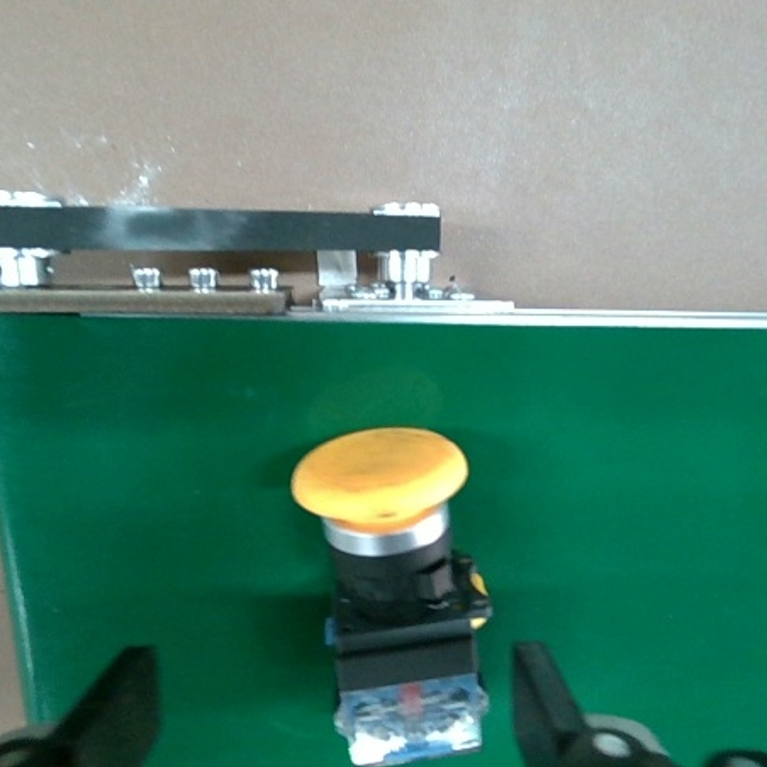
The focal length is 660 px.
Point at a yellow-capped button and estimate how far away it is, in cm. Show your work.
Position in the image: (375, 482)
Endpoints: (292, 480), (465, 480)
Size in the image = 465 − 292 = 173 px
Actual size ≈ 4.1 cm
Depth = focal length × actual size / size in the image = 660 × 4.1 / 173 = 15.6 cm
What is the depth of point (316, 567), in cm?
17.3
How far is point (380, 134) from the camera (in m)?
0.212
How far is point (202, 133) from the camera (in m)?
0.209
